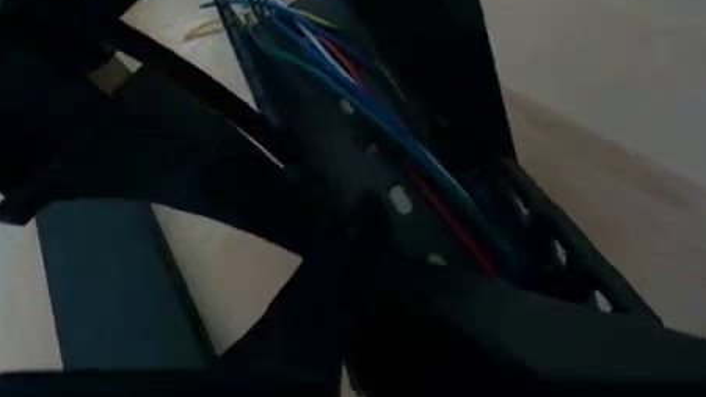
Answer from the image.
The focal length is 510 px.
How far does the camera sit from the spot at [590, 124]? Measure in cm. Return JSON. Answer: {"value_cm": 13.2}
Estimate depth: the spot at [702, 116]. Measure in cm. Return JSON. Answer: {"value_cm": 12.4}
Please tell me the depth of the spot at [689, 316] as seen from the camera. Measure in cm. Return JSON. Answer: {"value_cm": 10.8}
What's the z-distance of the spot at [571, 71] from the camera? Measure in cm. Return JSON. Answer: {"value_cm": 14.1}
What's the camera's distance to the spot at [585, 218]? Measure in cm. Return JSON. Answer: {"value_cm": 12.2}
What's the depth to the spot at [578, 71]? Measure in cm. Return JSON. Answer: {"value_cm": 14.0}
From where this photo was taken, how far away is the spot at [7, 358]? Measure in cm. Return JSON. Answer: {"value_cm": 15.7}
